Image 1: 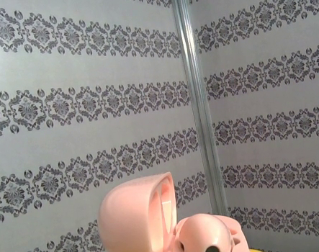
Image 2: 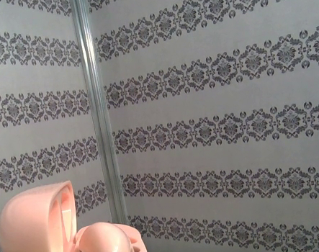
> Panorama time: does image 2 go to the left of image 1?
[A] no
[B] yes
[A] no
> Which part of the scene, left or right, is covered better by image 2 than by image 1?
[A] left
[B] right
[B] right
